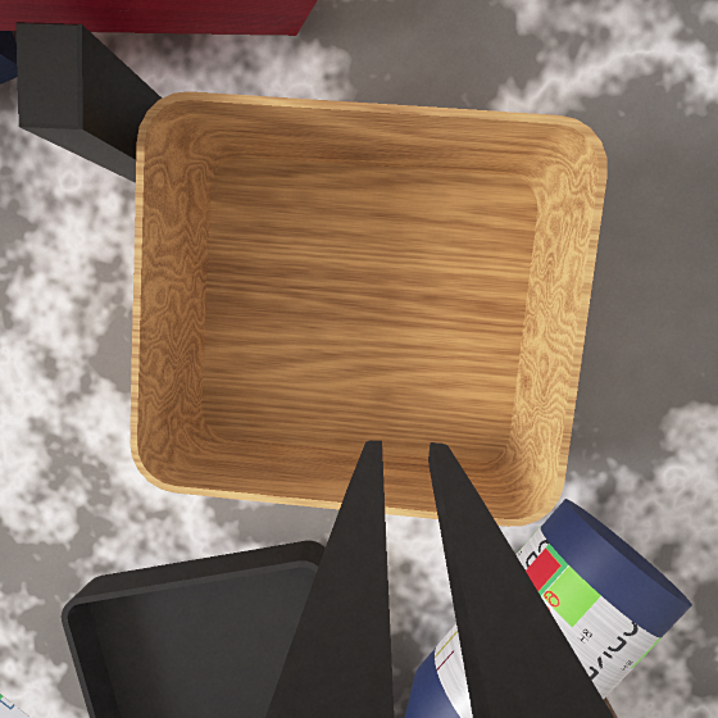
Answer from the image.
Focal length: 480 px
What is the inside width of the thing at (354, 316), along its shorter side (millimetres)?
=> Approximately 117 mm
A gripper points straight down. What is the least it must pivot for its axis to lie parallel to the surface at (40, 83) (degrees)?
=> Approximately 90 deg
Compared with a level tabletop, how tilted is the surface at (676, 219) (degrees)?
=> Approximately 0 deg
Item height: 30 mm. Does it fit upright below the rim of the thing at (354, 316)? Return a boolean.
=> True
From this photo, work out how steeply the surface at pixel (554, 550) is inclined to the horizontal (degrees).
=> Approximately 72 deg
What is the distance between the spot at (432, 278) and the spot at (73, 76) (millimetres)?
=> Approximately 132 mm
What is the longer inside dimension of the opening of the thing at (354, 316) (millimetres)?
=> Approximately 131 mm
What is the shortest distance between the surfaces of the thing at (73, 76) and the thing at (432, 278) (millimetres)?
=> Approximately 5 mm
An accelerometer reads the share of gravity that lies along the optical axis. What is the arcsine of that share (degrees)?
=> Approximately 83 deg
